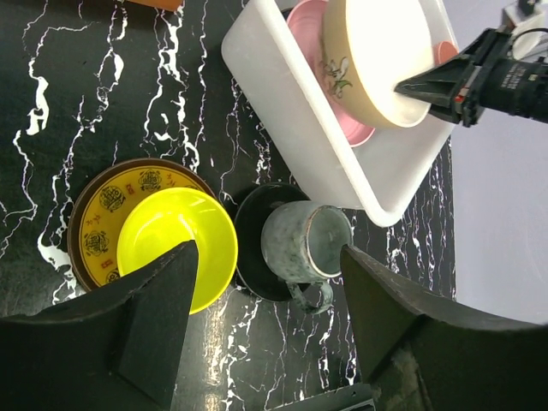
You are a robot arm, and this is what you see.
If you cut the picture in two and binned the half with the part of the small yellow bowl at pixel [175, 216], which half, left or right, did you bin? left
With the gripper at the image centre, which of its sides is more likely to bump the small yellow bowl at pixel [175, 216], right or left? left
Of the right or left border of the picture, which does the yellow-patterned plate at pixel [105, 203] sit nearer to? left
